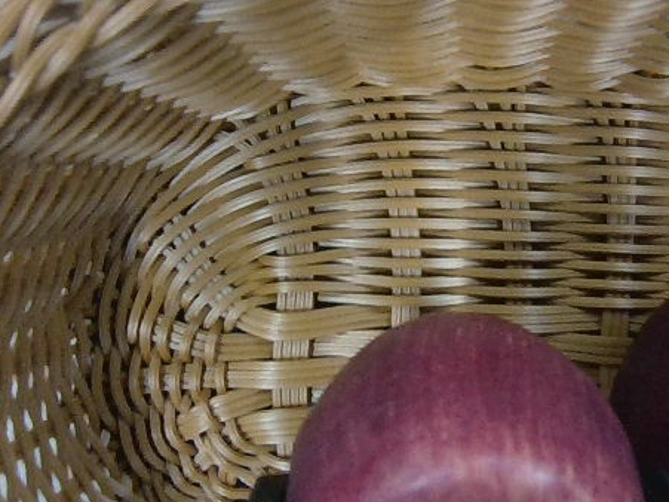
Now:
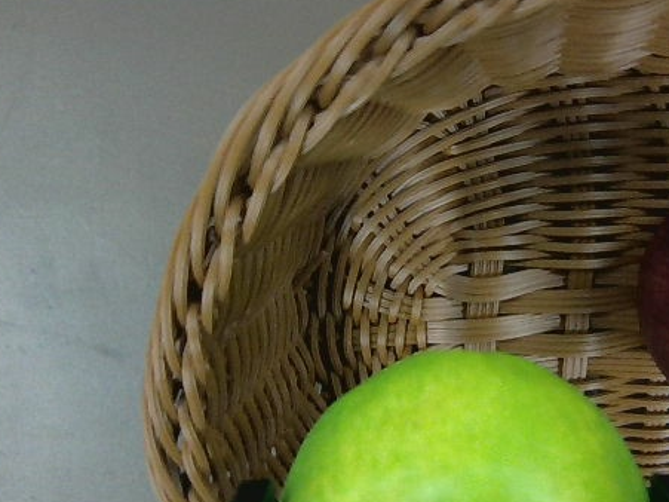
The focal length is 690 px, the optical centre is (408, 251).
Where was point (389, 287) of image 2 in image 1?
[182, 318]
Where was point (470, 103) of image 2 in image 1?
[273, 111]
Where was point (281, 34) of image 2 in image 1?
hidden
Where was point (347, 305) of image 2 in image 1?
[132, 338]
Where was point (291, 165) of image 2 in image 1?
out of view
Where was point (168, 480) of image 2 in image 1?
out of view
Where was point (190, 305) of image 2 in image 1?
out of view
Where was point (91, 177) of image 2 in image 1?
out of view
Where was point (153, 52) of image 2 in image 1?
out of view
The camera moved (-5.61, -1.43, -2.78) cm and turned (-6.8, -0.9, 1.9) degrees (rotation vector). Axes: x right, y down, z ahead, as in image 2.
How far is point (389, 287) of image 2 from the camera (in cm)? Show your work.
In image 1: (182, 318)
Lens distortion: small
Without the rotation = (182, 318) rotated by (6.8, 0.9, -1.9) degrees = (196, 243)
Disparity in x = 196 - 389 = -193 px
Pixels from centre = 196 - 408 = -212 px
Depth = (focal length * move right - pixels from centre * move ahead) / disparity = (690 * (-5.61) - (-212) * (-2.78)) / (-193) = (-3870.9 - 589.36) / (-193) = -4460.26 / (-193) = 23.1 cm
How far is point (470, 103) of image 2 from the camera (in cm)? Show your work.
In image 1: (273, 111)
Lens distortion: small
Without the rotation = (273, 111) rotated by (6.8, 0.9, -1.9) degrees = (274, 28)
Disparity in x = 274 - 470 = -196 px
Pixels from centre = 274 - 408 = -134 px
Depth = (focal length * move right - pixels from centre * move ahead) / disparity = (690 * (-5.61) - (-134) * (-2.78)) / (-196) = (-3870.9 - 372.52) / (-196) = -4243.42 / (-196) = 21.7 cm
